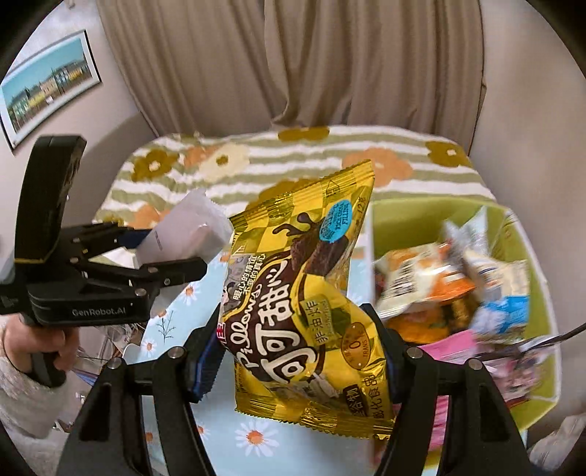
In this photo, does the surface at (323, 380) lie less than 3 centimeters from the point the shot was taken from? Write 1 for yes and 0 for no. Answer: 0
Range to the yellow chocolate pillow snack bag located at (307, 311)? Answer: 7.7 centimeters
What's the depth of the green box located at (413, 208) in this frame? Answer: 27.5 centimeters
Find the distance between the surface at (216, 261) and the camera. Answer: 41.7 centimeters
